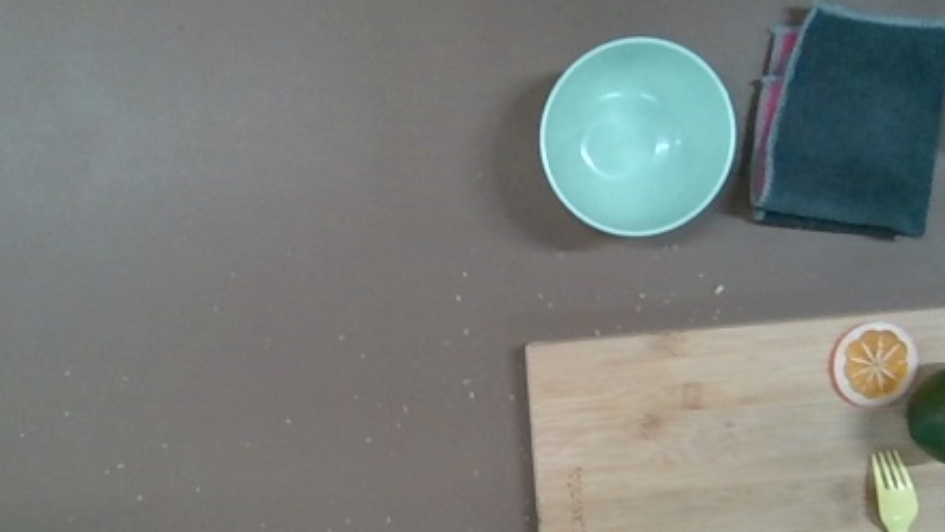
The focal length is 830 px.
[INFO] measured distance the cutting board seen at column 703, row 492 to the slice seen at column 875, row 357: 15 cm
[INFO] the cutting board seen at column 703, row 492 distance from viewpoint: 57 cm
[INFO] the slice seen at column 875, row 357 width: 6 cm
